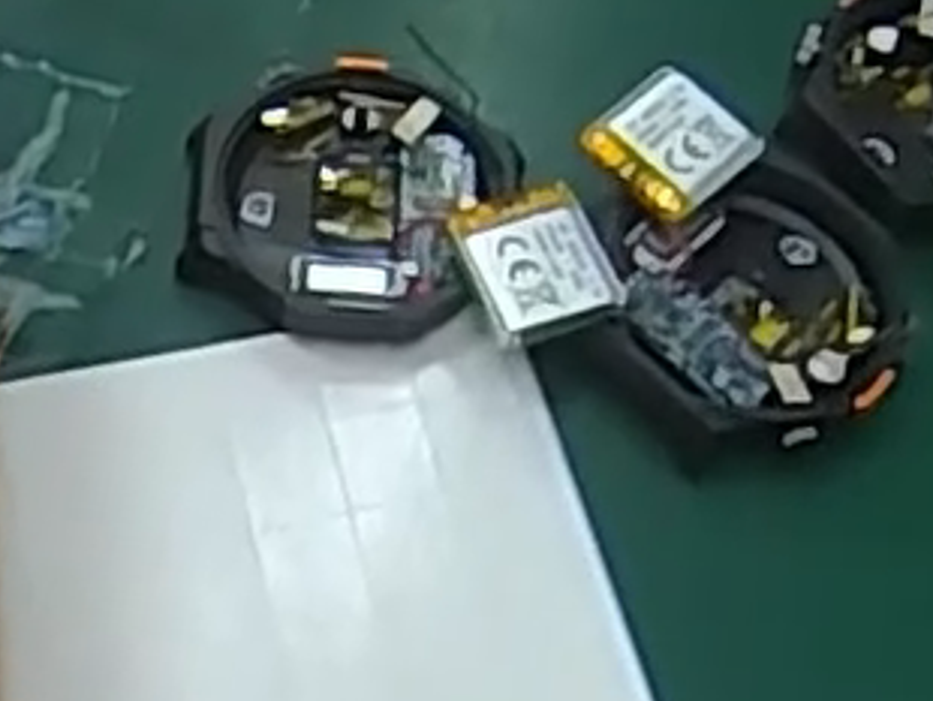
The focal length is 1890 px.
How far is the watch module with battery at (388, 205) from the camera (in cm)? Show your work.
Edges: (176, 259), (619, 284)
Physical size ≈ 7.1 cm
Size in pixels = √((619 - 176)² + (284 - 259)²) = 444 px
Distance = focal length · physical size / size in pixels = 1890 · 7.1 / 444 = 30.2 cm
